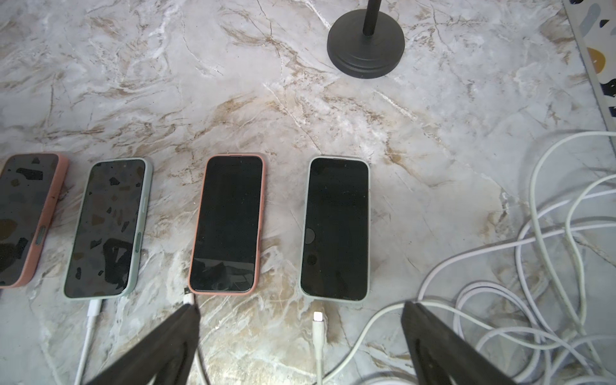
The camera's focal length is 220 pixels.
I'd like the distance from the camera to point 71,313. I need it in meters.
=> 0.231 m
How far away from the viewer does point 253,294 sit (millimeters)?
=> 232 mm
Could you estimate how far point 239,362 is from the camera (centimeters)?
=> 21.4 cm
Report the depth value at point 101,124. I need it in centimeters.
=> 29.7 cm
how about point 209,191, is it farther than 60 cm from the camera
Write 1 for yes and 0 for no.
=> 0
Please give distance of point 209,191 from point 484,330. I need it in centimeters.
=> 32.3 cm
